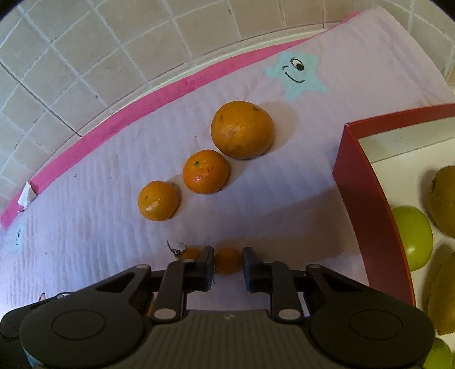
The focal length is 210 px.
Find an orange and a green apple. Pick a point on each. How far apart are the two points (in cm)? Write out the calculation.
Orange: at (242, 130), depth ≈ 16.7 cm
Green apple: at (406, 223), depth ≈ 10.2 cm
Offset across the image ≈ 12.7 cm
Depth offset = 16.7 - 10.2 = 6.5 cm
Straight-line distance = √(offset across the image² + depth offset²) = √(12.7² + 6.5²) = 14.3 cm
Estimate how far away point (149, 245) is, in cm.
19.6
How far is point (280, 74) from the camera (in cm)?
21.9
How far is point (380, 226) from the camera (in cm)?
10.1
